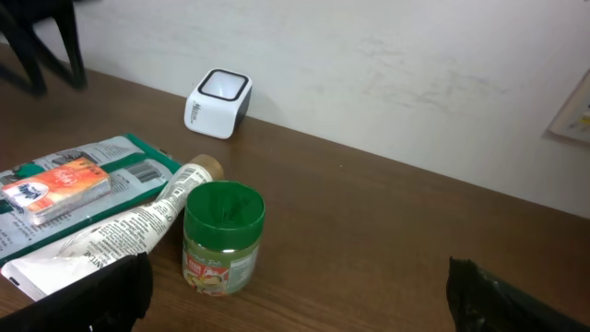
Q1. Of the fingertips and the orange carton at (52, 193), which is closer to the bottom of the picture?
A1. the fingertips

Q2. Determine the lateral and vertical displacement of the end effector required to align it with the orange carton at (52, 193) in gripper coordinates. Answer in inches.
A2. left by 9.0, down by 2.7

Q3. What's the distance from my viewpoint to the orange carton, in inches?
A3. 11.0

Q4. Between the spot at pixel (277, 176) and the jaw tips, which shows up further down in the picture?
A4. the jaw tips

